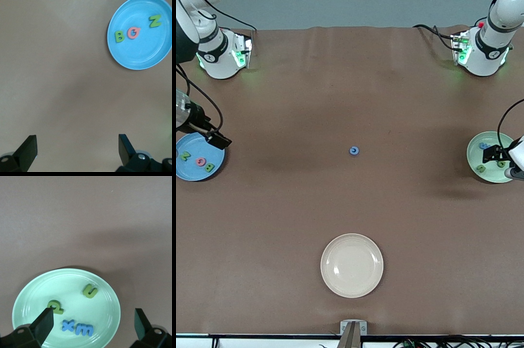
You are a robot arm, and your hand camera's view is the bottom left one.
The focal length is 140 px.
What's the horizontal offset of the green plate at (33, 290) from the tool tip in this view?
119 mm to the left

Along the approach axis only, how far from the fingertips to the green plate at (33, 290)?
94 mm

